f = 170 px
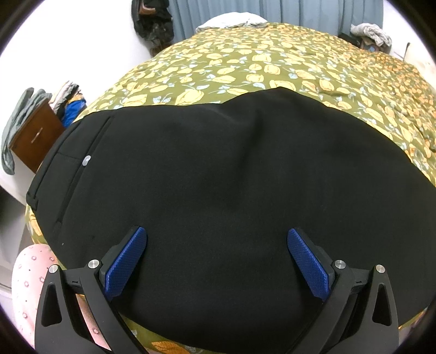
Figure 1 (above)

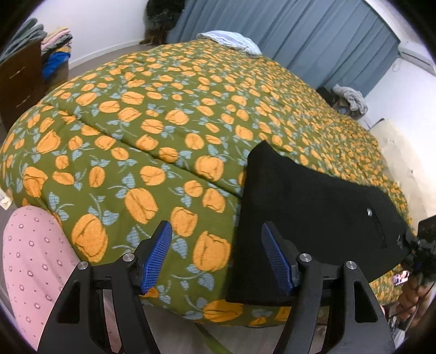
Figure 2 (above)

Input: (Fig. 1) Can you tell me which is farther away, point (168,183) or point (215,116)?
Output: point (215,116)
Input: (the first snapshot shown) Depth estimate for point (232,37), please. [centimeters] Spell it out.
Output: fifty-three centimetres
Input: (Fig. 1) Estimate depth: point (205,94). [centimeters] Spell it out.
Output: twenty-three centimetres
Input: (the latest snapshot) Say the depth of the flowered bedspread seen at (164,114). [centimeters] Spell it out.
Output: thirty-one centimetres
